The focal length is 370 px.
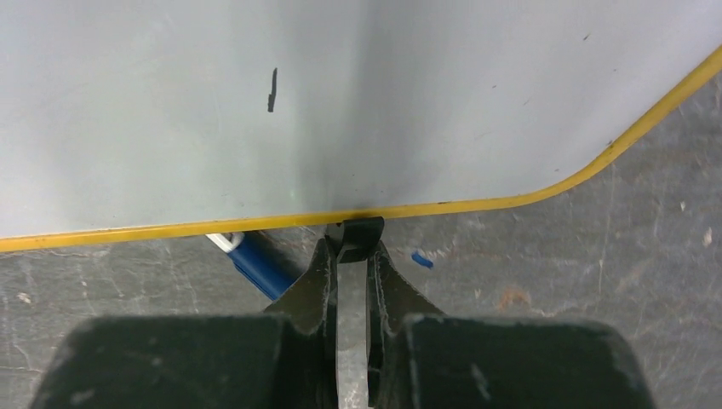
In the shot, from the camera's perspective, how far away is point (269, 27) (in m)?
0.10

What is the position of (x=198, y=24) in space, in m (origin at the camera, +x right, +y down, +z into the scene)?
(-0.045, -0.051, 0.103)

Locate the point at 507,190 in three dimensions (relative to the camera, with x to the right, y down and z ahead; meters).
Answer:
(0.067, -0.007, 0.167)

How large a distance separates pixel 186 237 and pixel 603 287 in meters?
0.21

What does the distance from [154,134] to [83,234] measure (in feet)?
0.16

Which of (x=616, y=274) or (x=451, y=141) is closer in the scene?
(x=451, y=141)

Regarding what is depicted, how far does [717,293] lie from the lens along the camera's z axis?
0.745ft

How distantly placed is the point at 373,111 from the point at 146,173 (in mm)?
84

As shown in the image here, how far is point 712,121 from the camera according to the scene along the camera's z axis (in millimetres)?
181

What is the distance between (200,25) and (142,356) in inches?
3.93

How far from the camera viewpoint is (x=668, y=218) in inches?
7.73

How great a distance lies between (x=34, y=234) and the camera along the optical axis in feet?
0.43

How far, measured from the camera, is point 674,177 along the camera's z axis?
0.19 m

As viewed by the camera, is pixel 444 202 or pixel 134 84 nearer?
pixel 134 84

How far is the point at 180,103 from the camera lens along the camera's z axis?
11.9cm

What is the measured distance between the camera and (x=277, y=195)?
5.65 inches

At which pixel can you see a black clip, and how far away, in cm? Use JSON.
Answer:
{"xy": [356, 232], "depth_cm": 13.7}

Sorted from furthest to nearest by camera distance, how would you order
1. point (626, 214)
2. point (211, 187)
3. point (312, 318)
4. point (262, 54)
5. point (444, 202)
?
point (626, 214)
point (444, 202)
point (211, 187)
point (262, 54)
point (312, 318)
